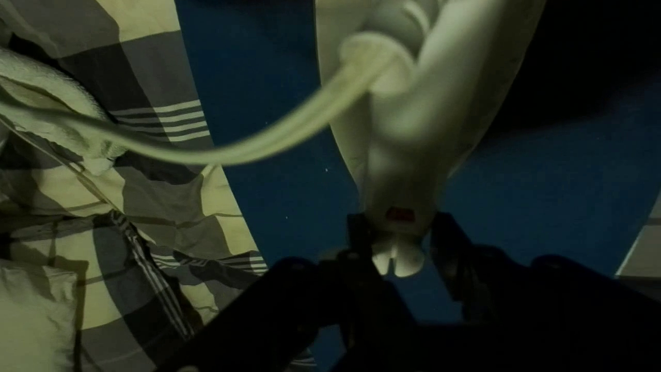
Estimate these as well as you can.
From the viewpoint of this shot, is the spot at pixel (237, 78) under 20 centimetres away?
no
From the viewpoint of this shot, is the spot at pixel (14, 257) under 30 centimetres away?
no
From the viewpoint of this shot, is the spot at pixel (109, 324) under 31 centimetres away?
no
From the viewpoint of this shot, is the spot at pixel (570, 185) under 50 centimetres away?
yes
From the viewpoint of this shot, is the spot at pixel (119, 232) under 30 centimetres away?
no
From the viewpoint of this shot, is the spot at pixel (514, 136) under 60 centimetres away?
yes
